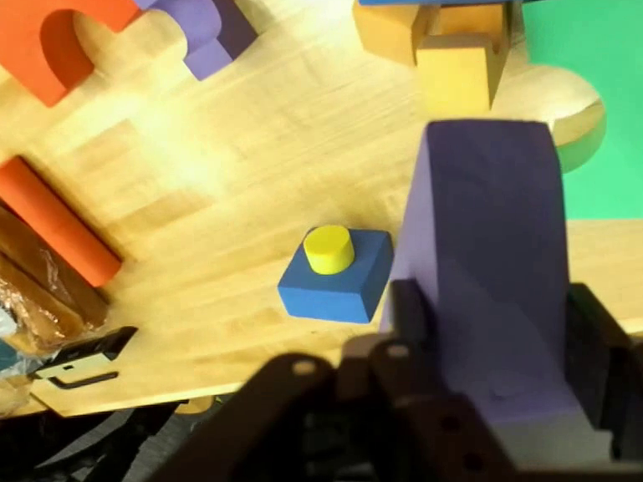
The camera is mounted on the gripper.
[request] Tell me how far into the scene the spot at pixel 389,197 sits, measured from the camera. Measure in mm.
[reply] Roughly 506 millimetres from the viewpoint.
[request] Guess how far the spot at pixel 280,186 is from the lens. Measure in mm.
[reply] The spot at pixel 280,186 sits about 541 millimetres away.
[request] What's the camera's distance to the spot at pixel 408,399, in mm?
[reply] That's 102 millimetres.
